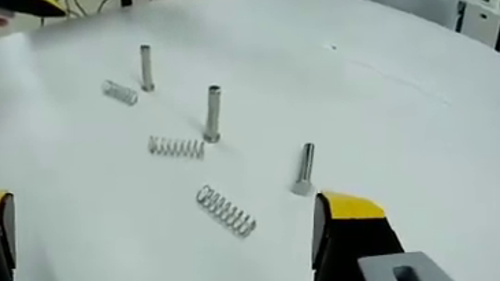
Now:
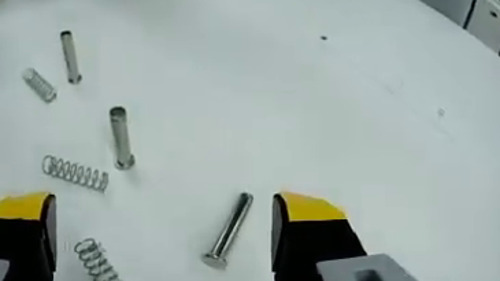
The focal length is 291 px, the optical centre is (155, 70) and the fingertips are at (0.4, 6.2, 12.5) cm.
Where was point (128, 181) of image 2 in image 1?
[217, 152]
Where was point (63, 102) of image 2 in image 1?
[143, 104]
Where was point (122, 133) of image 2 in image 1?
[215, 108]
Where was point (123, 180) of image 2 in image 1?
[213, 151]
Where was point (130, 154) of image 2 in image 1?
[217, 130]
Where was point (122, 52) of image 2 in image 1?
[179, 68]
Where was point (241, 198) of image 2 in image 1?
[305, 148]
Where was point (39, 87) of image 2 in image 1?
[120, 94]
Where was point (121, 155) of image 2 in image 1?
[211, 130]
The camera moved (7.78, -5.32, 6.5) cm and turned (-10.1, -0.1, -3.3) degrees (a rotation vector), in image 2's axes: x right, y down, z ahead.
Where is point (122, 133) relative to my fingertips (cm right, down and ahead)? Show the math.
Same point in image 1: (215, 108)
Lens distortion: small
Without the rotation = (215, 108) rotated by (10.1, 0.1, 3.3) degrees = (214, 60)
Parallax in x = 214 - 122 = 92 px
Pixels from centre = 214 - 155 = 59 px
Depth = (focal length * move right - pixels from centre * move ahead) / parallax = (291 * 7.78 - 59 * 6.5) / 92 = (2263.98 - 383.5) / 92 = 1880.48 / 92 = 20.4 cm
Right of the camera = (x - centre x) * depth / focal length = (122 - 155) * 20.4 / 291 = -2.3 cm
Down from the camera = (y - centre y) * depth / focal length = (133 - 70) * 20.4 / 291 = 4.4 cm
From the fingertips = (right, down, depth) - fingertips = (-2.3, 4.4, 20.4) - (0.4, 6.2, 12.5) = (-2.7, -1.8, 7.9) cm
Between the fingers? no
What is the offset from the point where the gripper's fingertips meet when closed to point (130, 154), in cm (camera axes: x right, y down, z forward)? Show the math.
Same point in image 1: (217, 130)
Lens distortion: small
Without the rotation = (217, 130) rotated by (10.1, 0.1, 3.3) degrees = (214, 81)
Parallax in x = 214 - 130 = 84 px
Pixels from centre = 214 - 155 = 59 px
Depth = (focal length * move right - pixels from centre * move ahead) / parallax = (291 * 7.78 - 59 * 6.5) / 84 = (2263.98 - 383.5) / 84 = 1880.48 / 84 = 22.4 cm
Right of the camera = (x - centre x) * depth / focal length = (130 - 155) * 22.4 / 291 = -1.9 cm
Down from the camera = (y - centre y) * depth / focal length = (154 - 70) * 22.4 / 291 = 6.5 cm
From the fingertips = (right, down, depth) - fingertips = (-1.9, 6.5, 22.4) - (0.4, 6.2, 12.5) = (-2.3, 0.3, 9.9) cm
Between the fingers? no
